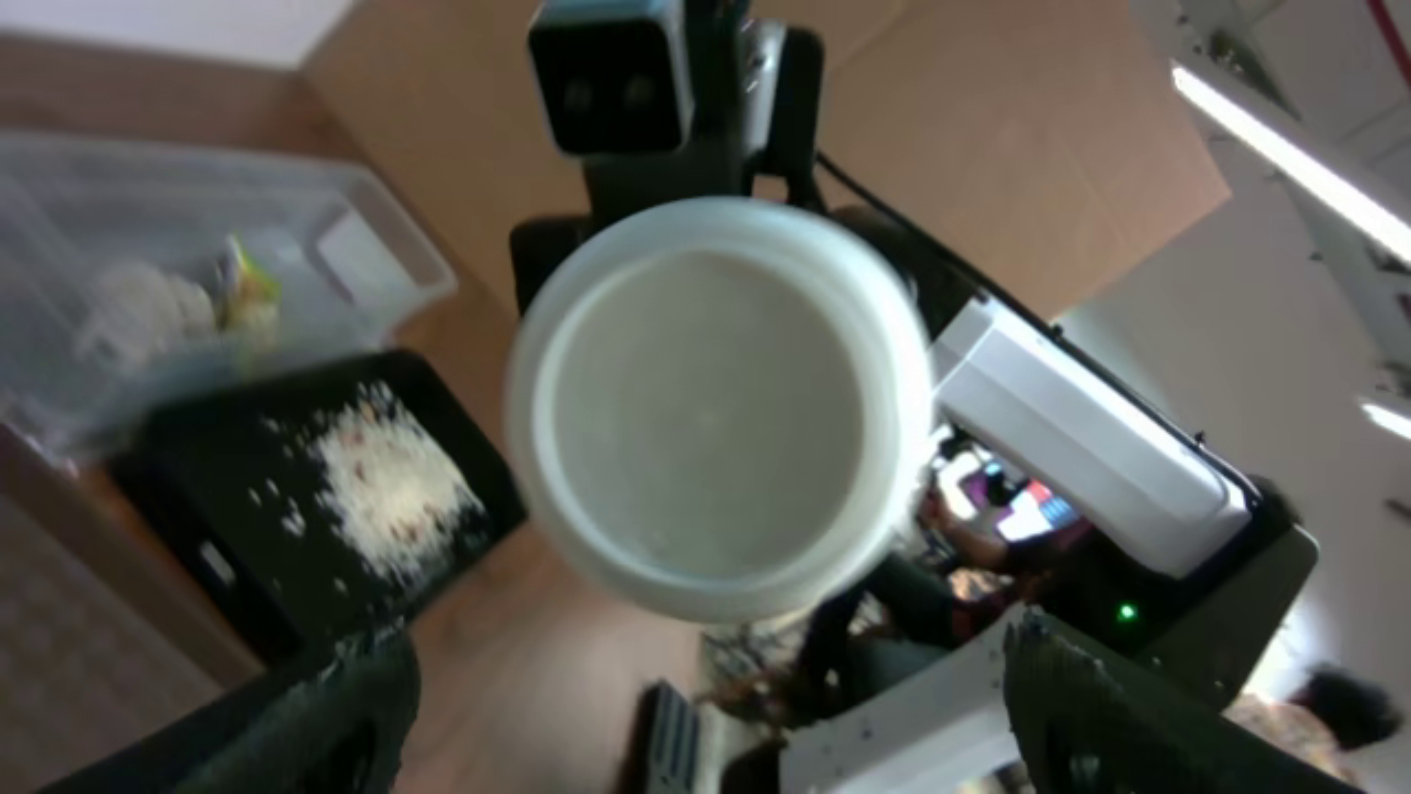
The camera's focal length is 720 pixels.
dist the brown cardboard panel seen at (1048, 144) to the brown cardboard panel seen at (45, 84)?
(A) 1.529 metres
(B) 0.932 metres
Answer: B
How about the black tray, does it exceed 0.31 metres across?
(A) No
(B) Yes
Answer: A
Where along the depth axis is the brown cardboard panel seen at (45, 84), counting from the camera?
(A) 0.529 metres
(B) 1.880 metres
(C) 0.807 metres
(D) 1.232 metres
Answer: A
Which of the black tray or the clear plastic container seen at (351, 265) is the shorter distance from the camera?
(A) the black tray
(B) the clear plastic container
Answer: A
